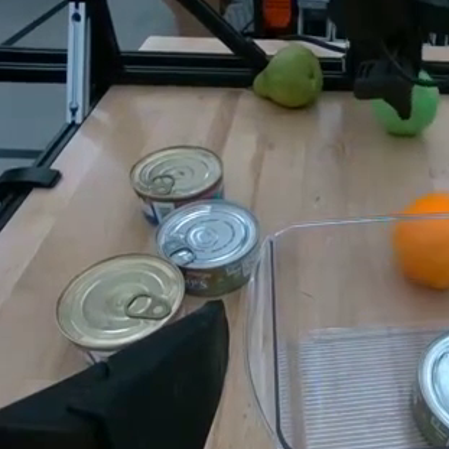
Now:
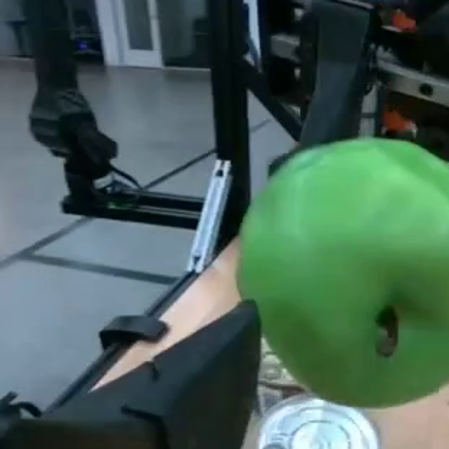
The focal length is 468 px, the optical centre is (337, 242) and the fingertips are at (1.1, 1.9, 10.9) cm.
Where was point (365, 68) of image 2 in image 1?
out of view
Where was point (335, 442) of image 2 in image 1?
[222, 232]
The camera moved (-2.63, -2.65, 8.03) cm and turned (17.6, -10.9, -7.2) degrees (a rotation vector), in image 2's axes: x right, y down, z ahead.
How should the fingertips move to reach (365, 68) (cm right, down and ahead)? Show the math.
In image 1: out of view, so can't triangulate
Estimated depth: about 18.0 cm
Right of the camera = (x - centre x) * depth / focal length = (365 - 337) * 18.0 / 468 = 1.1 cm
Down from the camera = (y - centre y) * depth / focal length = (68 - 242) * 18.0 / 468 = -6.7 cm
From the fingertips = (right, down, depth) - fingertips = (1.1, -6.7, 18.0) - (1.1, 1.9, 10.9) = (0.0, -8.6, 7.1) cm
Between the fingers? no
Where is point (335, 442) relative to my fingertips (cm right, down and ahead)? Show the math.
In image 1: (222, 232)
Lens distortion: small
With the camera's turn undone = (222, 232) rotated by (-17.6, 10.9, 7.2) degrees = (304, 369)
Shift in y = 369 - 442 = -73 px
Pixels from centre = 369 - 242 = 127 px
Depth = (focal length * move down - pixels from centre * move ahead) / shift = (468 * (-2.65) - 127 * 8.03) / (-73) = (-1240.2 - 1019.81) / (-73) = -2260.01 / (-73) = 31.0 cm
Right of the camera = (x - centre x) * depth / focal length = (335 - 337) * 31.0 / 468 = -0.1 cm
Down from the camera = (y - centre y) * depth / focal length = (442 - 242) * 31.0 / 468 = 13.2 cm
From the fingertips = (right, down, depth) - fingertips = (-0.1, 13.2, 31.0) - (1.1, 1.9, 10.9) = (-1.2, 11.3, 20.1) cm
Between the fingers? no
